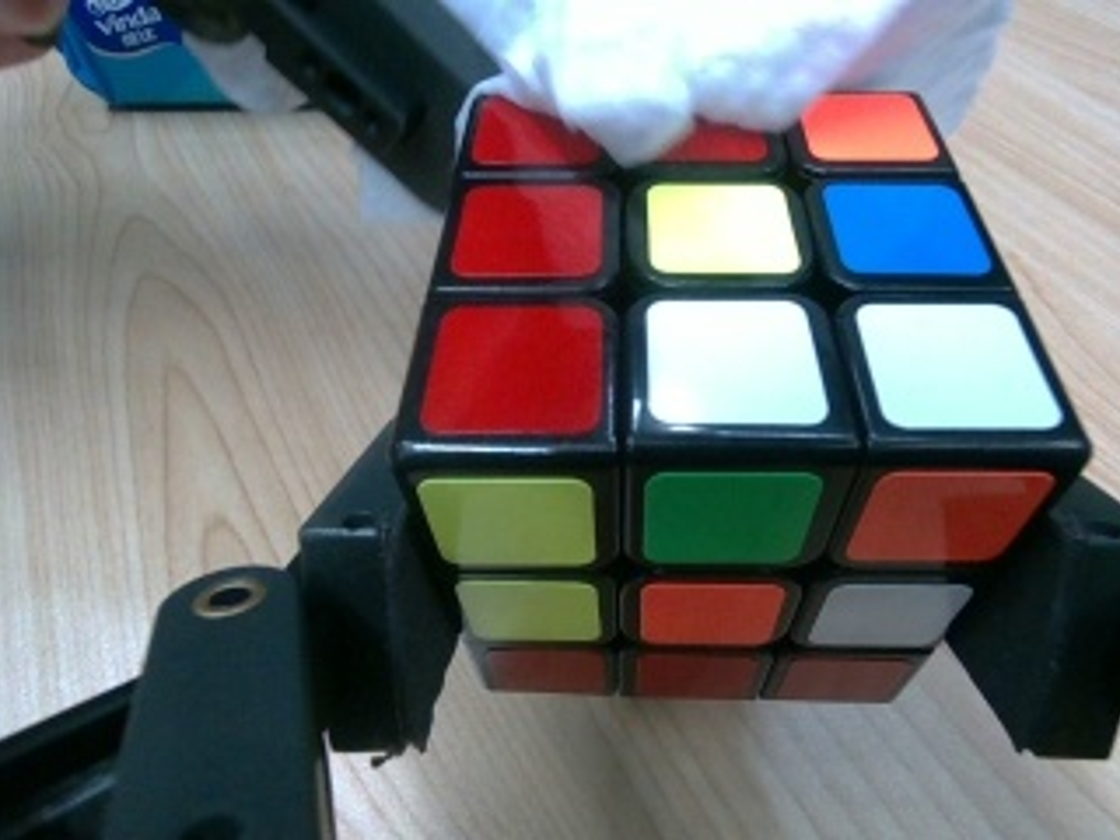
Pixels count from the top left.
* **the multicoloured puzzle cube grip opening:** 1.9 inches
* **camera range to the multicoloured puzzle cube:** 2.1 inches
